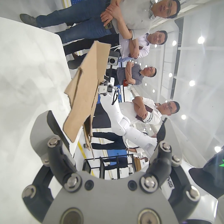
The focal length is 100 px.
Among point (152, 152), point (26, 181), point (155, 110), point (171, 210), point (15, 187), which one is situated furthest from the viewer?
point (155, 110)

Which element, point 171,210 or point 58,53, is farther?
point 58,53

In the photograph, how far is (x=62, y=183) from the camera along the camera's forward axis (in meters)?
0.060

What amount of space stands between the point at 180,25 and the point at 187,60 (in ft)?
4.261

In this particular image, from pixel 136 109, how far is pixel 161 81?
14.015 feet

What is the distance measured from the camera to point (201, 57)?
9.066 feet

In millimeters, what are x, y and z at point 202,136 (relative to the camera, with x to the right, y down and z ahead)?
(2854, 773, 3056)

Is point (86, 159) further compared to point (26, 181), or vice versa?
point (86, 159)

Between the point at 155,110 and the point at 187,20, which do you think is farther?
the point at 187,20

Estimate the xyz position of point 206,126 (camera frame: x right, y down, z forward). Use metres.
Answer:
(2.844, 0.442, 2.910)

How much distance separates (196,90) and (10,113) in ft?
13.624

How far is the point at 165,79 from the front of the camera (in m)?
4.506

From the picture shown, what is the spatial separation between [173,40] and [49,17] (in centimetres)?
431.3

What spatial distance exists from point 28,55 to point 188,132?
4.549 m

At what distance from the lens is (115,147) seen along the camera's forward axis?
226.4 centimetres

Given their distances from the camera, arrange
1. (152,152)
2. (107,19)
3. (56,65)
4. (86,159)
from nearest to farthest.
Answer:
(56,65)
(152,152)
(107,19)
(86,159)

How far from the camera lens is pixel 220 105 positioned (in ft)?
8.071

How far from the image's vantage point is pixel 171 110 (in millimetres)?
1251

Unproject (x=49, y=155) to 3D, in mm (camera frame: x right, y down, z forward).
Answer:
(-43, 30, 68)

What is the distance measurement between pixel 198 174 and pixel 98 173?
2.960 meters

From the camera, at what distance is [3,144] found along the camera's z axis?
20.4 centimetres

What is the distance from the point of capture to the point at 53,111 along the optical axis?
420 mm

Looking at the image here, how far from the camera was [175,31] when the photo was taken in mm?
3487
